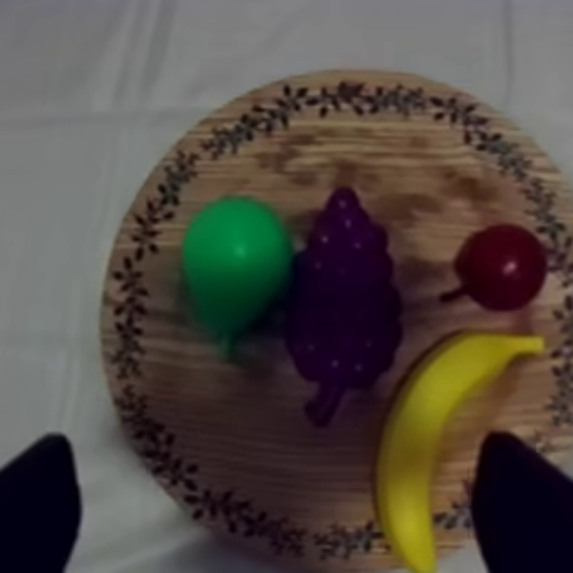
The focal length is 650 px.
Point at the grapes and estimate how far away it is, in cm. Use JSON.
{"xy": [343, 308], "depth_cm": 33.7}
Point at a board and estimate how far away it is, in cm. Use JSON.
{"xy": [390, 104], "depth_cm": 38.4}
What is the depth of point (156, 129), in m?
0.417
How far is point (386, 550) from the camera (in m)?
0.349
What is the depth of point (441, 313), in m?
0.374
